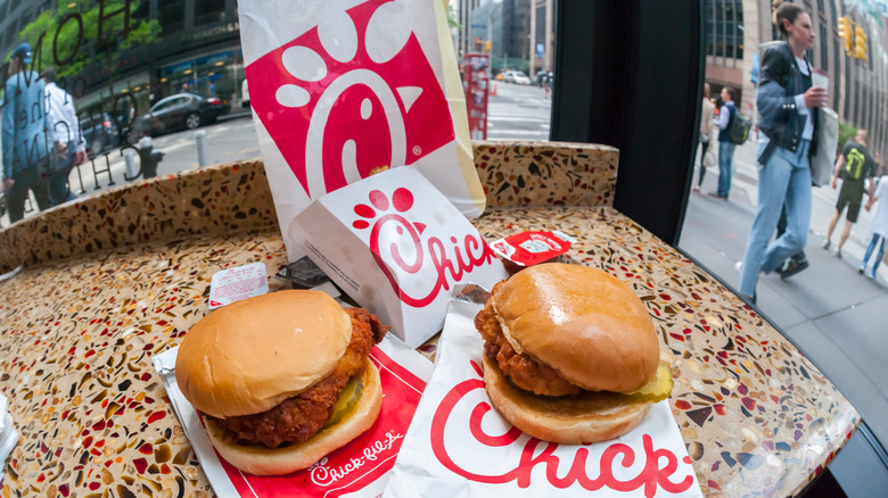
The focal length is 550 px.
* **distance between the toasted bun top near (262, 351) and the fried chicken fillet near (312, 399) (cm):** 4.1
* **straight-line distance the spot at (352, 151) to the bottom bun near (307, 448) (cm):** 23.7
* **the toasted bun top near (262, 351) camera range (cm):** 32.5
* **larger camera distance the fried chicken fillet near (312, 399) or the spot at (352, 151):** spot at (352, 151)
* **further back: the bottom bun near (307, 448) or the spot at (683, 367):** spot at (683, 367)
